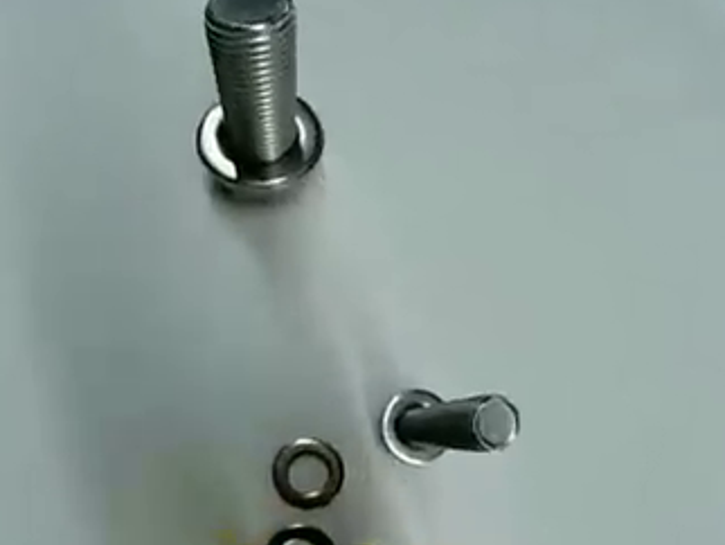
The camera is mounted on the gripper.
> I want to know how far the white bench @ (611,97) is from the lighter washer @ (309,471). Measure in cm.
20.0
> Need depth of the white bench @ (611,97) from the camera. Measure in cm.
18.8
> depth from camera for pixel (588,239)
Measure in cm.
15.8
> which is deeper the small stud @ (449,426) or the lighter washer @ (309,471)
lighter washer
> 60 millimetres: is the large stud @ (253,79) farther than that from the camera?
yes
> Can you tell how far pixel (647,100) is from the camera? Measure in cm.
19.4
